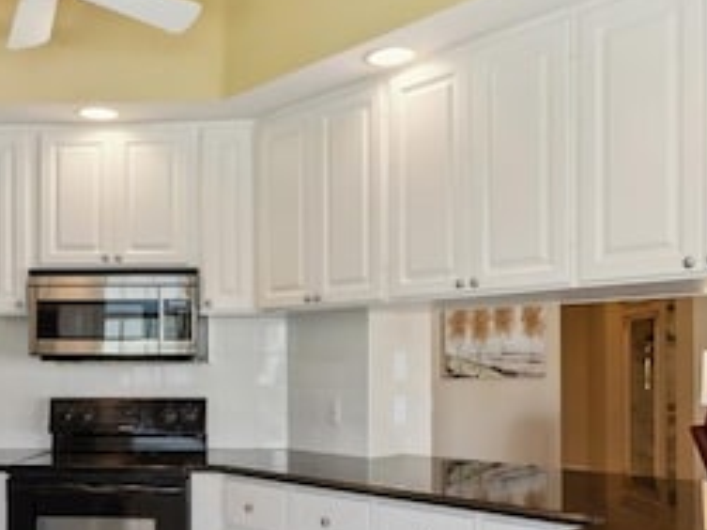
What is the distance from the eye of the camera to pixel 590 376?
765cm

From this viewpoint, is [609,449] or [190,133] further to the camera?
[609,449]

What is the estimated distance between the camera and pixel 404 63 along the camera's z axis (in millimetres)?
3159

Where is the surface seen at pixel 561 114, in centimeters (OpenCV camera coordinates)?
(61, -44, 273)

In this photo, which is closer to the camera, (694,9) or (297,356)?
(694,9)

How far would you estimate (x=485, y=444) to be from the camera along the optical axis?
6.15 meters

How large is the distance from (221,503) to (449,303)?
1172 millimetres

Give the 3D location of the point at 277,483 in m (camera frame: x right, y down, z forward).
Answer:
(-0.28, 0.80, 3.02)

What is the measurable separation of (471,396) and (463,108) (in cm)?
357

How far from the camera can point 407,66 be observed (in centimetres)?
318

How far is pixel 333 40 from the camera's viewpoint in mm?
3073

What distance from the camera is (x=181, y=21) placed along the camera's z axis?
2.81 m

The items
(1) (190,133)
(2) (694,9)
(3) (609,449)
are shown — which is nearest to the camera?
(2) (694,9)

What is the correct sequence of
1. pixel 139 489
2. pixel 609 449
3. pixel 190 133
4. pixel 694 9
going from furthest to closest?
pixel 609 449
pixel 190 133
pixel 139 489
pixel 694 9

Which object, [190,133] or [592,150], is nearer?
[592,150]

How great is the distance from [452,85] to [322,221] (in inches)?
28.5

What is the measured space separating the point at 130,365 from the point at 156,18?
5.67ft

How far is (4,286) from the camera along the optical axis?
3629mm

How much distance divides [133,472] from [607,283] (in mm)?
1843

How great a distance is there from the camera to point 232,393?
386 cm

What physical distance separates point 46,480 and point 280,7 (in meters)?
2.02

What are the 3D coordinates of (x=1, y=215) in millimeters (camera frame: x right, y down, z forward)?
(-1580, -218, 3678)

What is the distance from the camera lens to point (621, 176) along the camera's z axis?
8.51ft
